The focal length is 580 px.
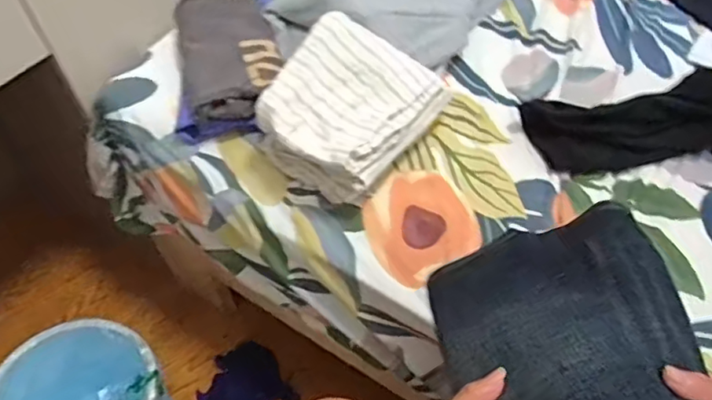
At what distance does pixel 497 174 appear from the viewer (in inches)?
29.77

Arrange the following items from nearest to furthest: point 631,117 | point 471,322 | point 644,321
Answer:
point 644,321 < point 471,322 < point 631,117

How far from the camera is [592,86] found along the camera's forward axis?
84.9cm

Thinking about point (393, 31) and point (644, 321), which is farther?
point (393, 31)

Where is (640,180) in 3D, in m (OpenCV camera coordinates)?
(0.373, -0.025, 0.736)

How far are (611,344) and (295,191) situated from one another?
0.466m

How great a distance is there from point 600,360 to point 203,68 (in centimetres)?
62.6

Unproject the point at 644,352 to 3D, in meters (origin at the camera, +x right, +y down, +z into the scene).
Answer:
(0.206, 0.109, 0.392)

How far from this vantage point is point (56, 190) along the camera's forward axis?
48.71 inches

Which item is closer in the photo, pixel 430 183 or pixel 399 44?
pixel 430 183

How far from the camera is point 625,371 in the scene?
0.383 meters

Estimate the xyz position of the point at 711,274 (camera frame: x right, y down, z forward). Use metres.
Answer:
(0.428, 0.090, 0.661)

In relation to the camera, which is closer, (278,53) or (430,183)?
(430,183)

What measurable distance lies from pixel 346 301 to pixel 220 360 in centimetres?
47.2

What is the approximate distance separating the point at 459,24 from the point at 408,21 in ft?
0.243

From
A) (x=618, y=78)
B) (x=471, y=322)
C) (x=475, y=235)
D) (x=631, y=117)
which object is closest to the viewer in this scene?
(x=471, y=322)

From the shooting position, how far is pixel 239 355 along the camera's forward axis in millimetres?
1118

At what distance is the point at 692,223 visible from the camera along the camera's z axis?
697 mm

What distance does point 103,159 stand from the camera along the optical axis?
94.7 cm

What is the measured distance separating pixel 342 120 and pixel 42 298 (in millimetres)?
867

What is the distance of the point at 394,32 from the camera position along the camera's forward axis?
84.1cm

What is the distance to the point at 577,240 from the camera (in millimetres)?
490

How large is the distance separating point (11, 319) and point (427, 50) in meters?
0.985
